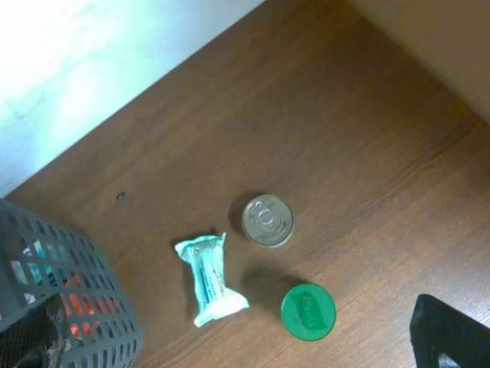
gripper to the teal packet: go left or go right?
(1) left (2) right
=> 1
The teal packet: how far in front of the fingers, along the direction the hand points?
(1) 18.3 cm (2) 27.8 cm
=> 2
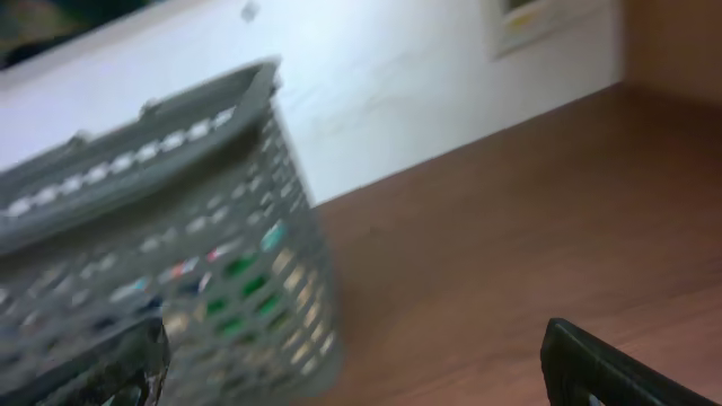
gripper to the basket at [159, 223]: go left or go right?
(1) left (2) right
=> 1
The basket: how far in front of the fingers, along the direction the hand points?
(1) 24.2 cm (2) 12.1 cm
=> 2
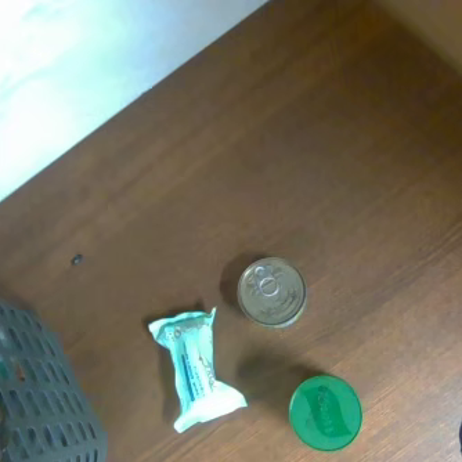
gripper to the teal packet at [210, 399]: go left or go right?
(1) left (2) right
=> 1
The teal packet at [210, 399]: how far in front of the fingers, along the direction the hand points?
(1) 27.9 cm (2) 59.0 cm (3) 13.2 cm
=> 1
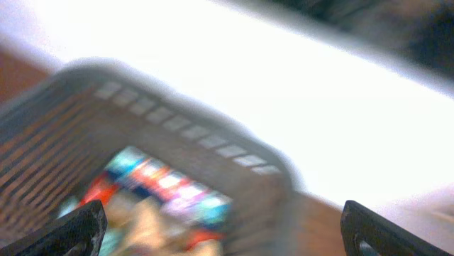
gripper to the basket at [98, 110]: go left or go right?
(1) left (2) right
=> 1
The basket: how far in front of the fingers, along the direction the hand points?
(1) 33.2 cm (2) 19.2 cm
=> 1
